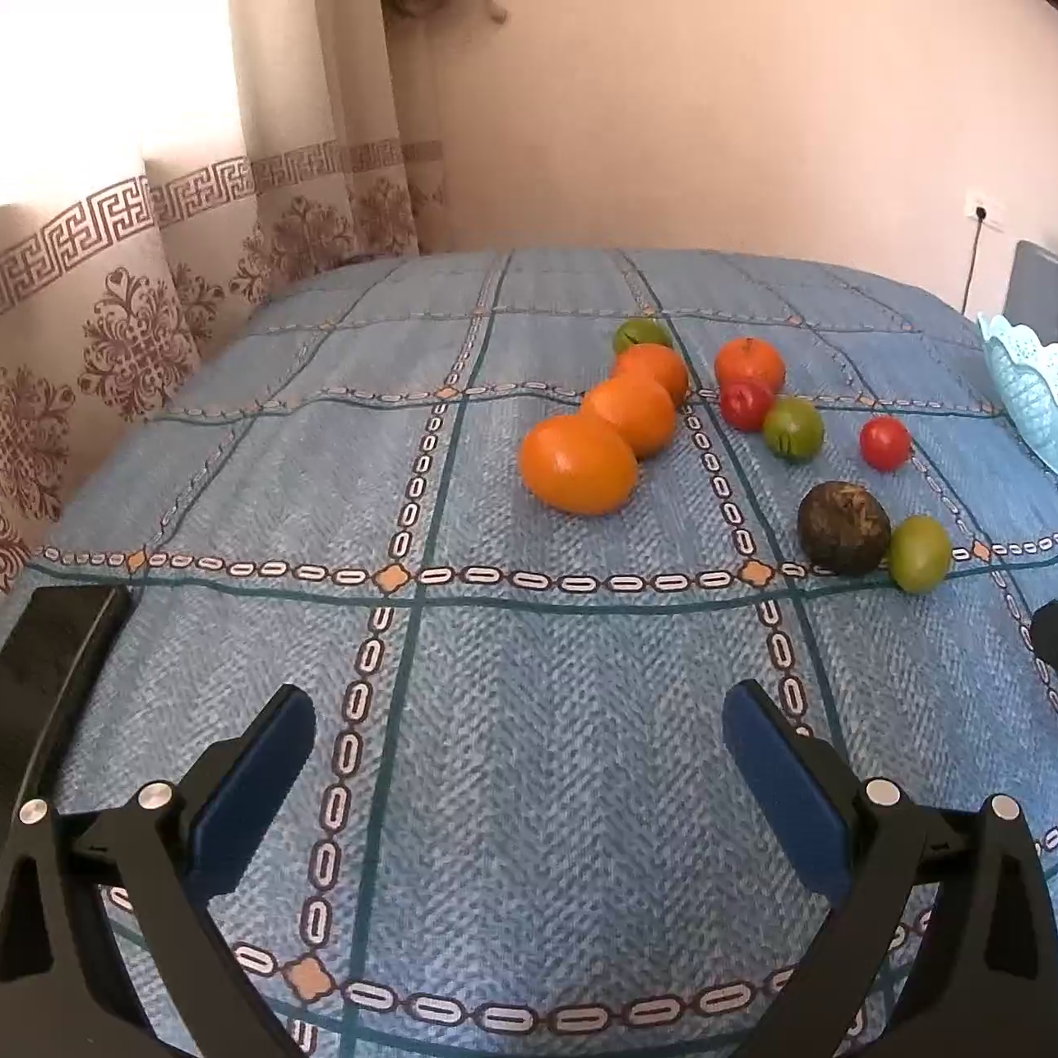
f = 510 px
Operator: When the large orange near (575, 461) is pulled away from the green fruit near (917, 547), which side of the large orange near (575, 461) goes first, left or right?
a. right
b. left
Robot: b.
Operator: Of the green fruit near (917, 547) or the large orange near (575, 461), which would a right-moving sweep hit last?
a. the green fruit
b. the large orange
Robot: a.
